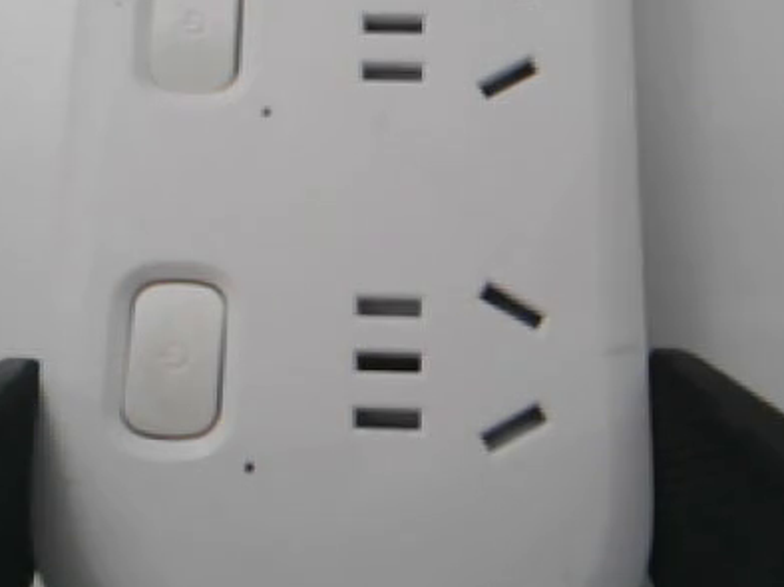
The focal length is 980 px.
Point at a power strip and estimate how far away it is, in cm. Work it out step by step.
Position in the image: (343, 438)
Endpoints: (64, 220), (637, 220)
Apparent size = 637 − 64 = 573 px
True size ≈ 6.3 cm
Depth = focal length × true size / apparent size = 980 × 6.3 / 573 = 10.8 cm
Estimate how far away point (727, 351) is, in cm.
13.9
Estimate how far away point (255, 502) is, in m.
0.101
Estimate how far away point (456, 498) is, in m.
0.100
